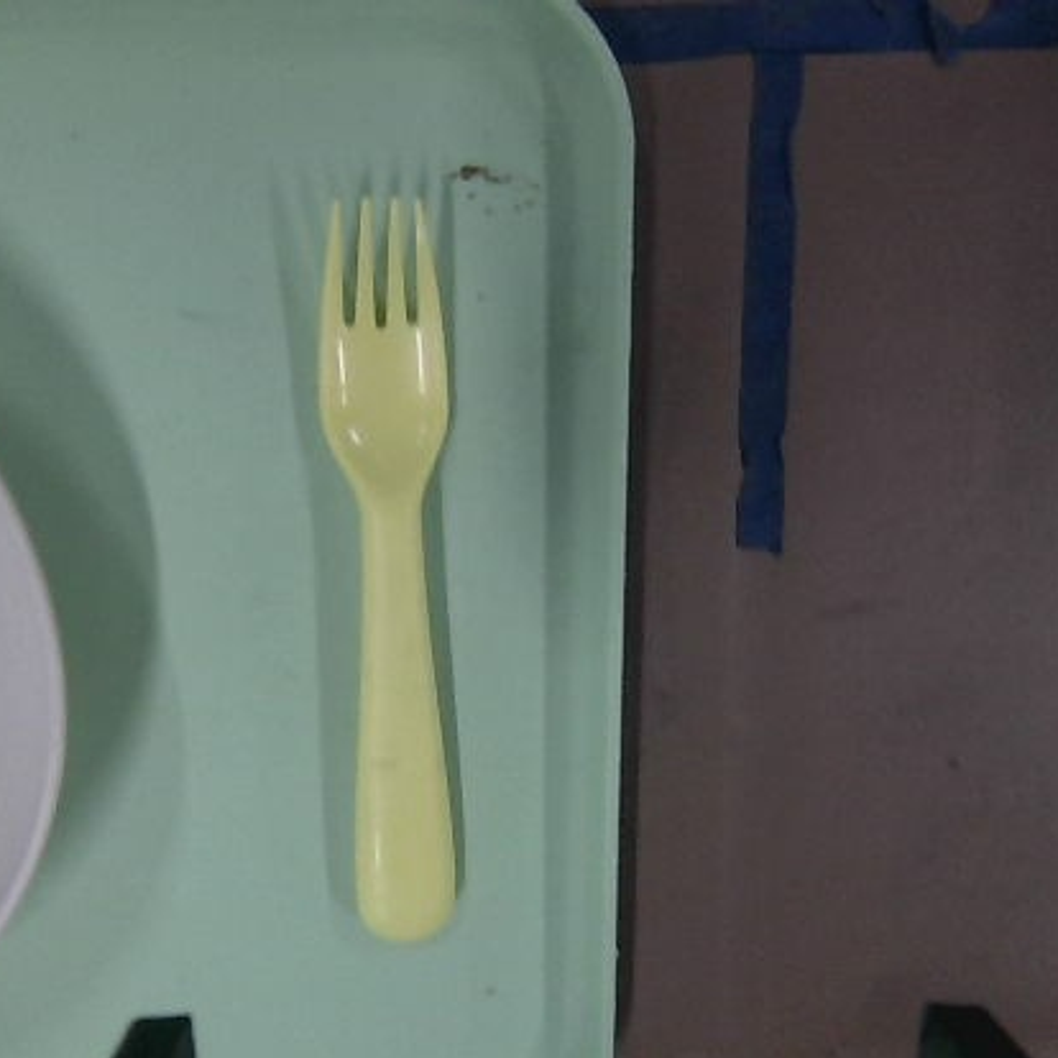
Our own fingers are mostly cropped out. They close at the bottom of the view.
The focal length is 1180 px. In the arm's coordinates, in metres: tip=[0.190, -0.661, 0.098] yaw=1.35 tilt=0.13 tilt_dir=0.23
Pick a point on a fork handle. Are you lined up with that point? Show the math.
Fork handle: pixel (402, 803)
Where the gripper would land: (490, 777)
Error right in the picture ≈ -0.020 m
Error up in the picture ≈ -0.002 m
Picture right, in the arm's axes = (cos(yaw), sin(yaw)) = (cos(1.35), sin(1.35)) = (0.219, 0.976)
Picture up, in the arm's axes = (-sin(yaw), cos(yaw)) = (-0.976, 0.219)
Move = error right × picture right + error up × picture up = -0.020 × (0.219, 0.976) + (-0.002) × (-0.976, 0.219) = (-0.002, -0.020) m
Goal = tip + move = (0.190, -0.661) + (-0.002, -0.020) = (0.188, -0.681) m
Distance to move = √((-0.002)² + (-0.020)²) = 0.02010 m
Lined up (within 0.02 m)? 0.02010 ≥ 0.02, so no
